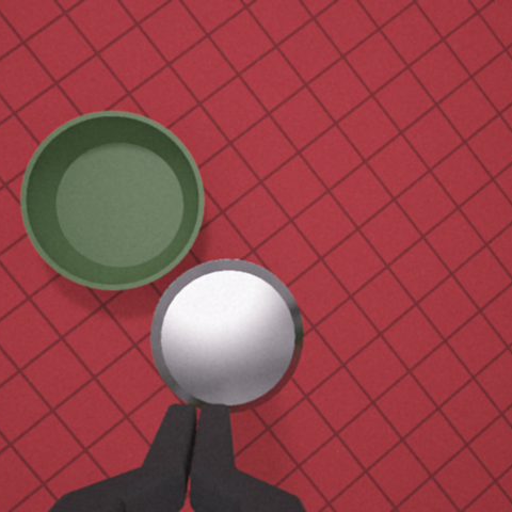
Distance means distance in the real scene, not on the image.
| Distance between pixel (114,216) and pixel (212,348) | 151 mm |
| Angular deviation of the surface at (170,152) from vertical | 28 deg |
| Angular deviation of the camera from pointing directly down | 6 deg |
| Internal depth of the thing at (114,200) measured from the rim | 20 mm |
